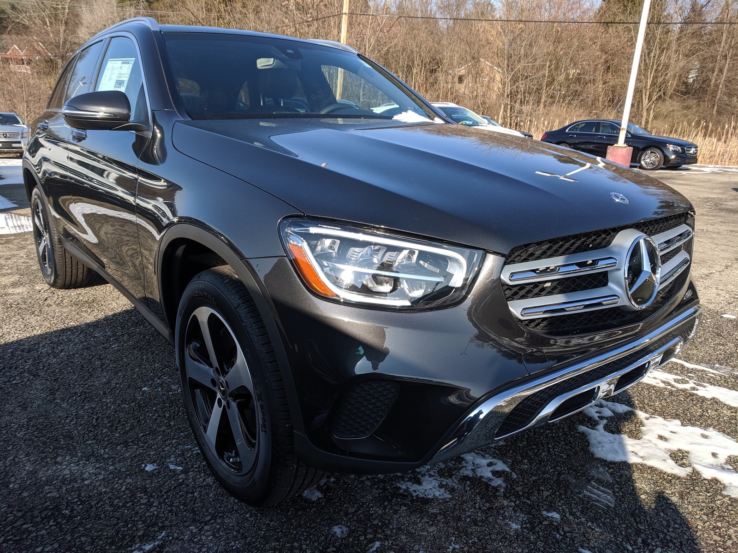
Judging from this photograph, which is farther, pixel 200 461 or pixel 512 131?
pixel 512 131

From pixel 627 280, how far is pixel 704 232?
5857 millimetres

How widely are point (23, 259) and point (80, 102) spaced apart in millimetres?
3334

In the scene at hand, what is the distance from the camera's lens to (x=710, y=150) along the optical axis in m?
17.7

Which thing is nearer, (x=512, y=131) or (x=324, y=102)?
(x=324, y=102)

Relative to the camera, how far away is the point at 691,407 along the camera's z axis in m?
2.61

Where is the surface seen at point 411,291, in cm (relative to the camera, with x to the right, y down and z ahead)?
(11, 4, 149)

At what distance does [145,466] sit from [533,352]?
1.52m

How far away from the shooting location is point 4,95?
25.7 m

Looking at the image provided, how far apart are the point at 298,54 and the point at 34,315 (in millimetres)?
2406

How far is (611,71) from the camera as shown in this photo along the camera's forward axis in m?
32.8

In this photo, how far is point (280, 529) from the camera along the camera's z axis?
6.00ft

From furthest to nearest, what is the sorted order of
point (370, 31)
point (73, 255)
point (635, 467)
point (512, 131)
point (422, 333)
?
point (370, 31), point (512, 131), point (73, 255), point (635, 467), point (422, 333)

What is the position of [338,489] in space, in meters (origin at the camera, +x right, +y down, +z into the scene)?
(-0.11, 0.77, 2.03)

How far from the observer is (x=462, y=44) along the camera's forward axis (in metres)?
28.4

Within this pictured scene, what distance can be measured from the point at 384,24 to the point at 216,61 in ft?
78.7

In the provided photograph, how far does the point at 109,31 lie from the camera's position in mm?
3270

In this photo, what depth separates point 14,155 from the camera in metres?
18.8

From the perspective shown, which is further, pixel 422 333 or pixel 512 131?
pixel 512 131

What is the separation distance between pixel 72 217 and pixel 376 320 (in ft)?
8.28

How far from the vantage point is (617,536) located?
5.87ft

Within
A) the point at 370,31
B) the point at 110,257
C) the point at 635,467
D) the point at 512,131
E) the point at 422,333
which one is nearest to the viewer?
the point at 422,333

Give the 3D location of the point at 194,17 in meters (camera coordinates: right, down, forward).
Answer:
(-9.92, -14.75, 31.80)
